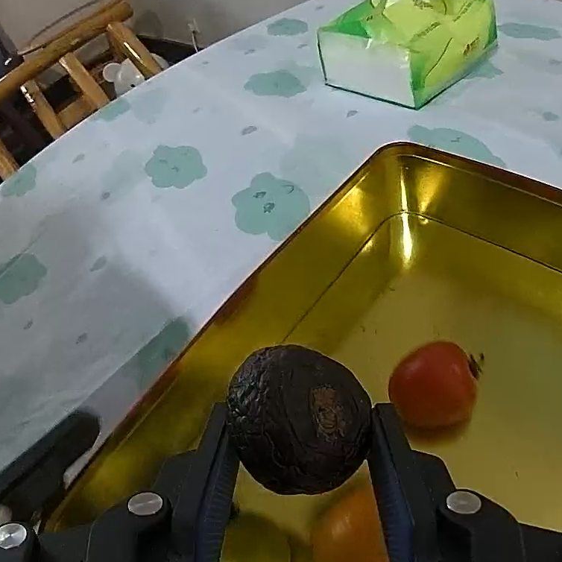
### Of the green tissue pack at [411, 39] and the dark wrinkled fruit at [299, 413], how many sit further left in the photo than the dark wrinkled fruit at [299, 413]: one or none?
none

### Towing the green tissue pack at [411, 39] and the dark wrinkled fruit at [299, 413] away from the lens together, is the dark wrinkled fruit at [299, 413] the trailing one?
yes

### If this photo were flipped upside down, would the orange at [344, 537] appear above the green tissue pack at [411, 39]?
yes

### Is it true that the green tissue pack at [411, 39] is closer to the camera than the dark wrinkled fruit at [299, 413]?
no

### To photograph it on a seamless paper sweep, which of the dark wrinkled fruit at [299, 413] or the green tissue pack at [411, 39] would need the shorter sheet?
the dark wrinkled fruit

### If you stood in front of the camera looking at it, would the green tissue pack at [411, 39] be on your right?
no

